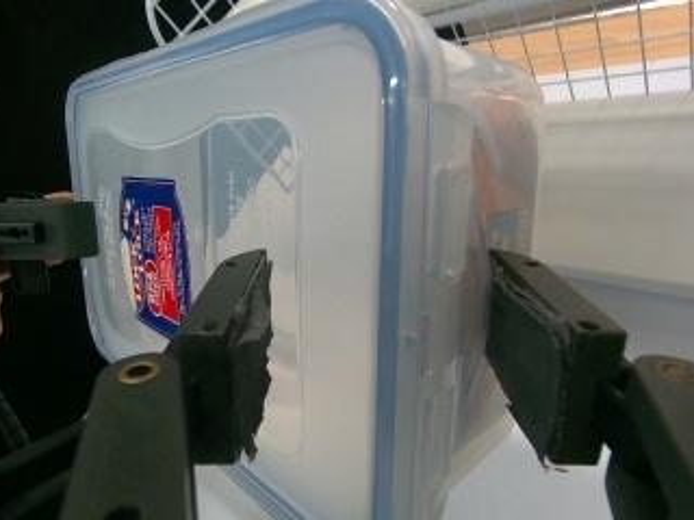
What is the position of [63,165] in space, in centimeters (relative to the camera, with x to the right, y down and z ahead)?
(-64.4, -21.5, 105.3)

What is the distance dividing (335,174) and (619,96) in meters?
0.346

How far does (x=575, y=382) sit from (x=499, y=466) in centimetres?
21.9

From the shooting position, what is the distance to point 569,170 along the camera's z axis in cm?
33.6

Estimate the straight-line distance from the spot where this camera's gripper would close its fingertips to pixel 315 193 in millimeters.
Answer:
29

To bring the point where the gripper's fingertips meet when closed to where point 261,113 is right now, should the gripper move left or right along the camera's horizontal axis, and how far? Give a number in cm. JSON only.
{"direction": "left", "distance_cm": 2.7}

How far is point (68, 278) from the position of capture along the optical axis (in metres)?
1.062

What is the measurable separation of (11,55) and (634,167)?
112.0 centimetres

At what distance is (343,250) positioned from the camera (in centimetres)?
9.2

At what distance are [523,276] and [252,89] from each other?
75 mm

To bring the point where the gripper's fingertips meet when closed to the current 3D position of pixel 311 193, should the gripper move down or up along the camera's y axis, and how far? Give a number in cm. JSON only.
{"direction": "up", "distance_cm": 2.0}

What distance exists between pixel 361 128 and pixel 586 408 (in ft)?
0.193

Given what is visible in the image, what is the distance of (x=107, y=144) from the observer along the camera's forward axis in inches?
8.29

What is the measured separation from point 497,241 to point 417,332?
44 millimetres

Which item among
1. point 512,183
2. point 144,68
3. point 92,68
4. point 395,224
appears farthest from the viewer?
point 92,68

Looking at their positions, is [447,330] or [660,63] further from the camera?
[660,63]

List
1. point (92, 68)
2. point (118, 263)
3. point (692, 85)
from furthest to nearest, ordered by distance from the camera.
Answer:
point (92, 68) → point (692, 85) → point (118, 263)

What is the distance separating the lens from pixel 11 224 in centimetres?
18.3

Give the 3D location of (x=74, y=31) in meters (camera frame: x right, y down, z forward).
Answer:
(-0.588, -0.494, 0.997)

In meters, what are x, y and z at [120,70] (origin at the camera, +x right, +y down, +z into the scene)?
(-0.092, -0.077, 0.189)

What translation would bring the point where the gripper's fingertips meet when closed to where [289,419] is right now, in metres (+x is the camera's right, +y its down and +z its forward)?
(-0.021, 0.033, 0.004)

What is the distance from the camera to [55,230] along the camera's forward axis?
185mm

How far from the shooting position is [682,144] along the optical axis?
302 millimetres

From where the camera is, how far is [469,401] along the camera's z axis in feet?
0.358

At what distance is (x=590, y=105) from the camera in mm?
360

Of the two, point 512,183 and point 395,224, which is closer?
point 395,224

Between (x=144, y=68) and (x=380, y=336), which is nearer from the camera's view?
(x=380, y=336)
